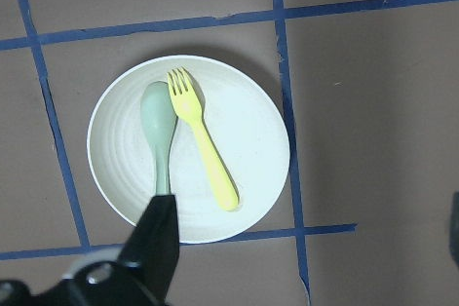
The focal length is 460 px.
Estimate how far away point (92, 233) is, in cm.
50.4
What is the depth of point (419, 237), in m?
0.501
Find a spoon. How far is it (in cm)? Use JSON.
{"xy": [159, 119], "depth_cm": 44.2}
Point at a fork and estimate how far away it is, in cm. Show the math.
Pixel: (187, 105)
Edge pixels: (173, 70), (229, 211)
Span in pixels = sqrt((229 - 173)^2 + (211 - 70)^2) = 152 px
Actual span ≈ 15.6 cm
Depth = focal length * actual span / span in pixels = 460 * 15.6 / 152 = 47.2 cm
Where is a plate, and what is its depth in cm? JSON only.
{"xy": [244, 120], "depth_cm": 46.4}
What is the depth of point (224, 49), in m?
0.445
